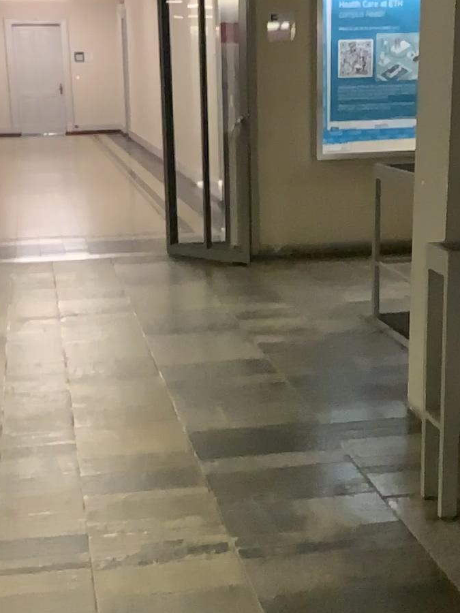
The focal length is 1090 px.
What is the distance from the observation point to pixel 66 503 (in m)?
3.75

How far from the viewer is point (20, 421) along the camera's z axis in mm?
4620

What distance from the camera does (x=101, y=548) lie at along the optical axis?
340 centimetres

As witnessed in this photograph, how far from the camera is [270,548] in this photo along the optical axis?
338 cm

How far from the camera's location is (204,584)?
315cm

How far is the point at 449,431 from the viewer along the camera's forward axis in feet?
12.9

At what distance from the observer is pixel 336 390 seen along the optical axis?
4.92 m
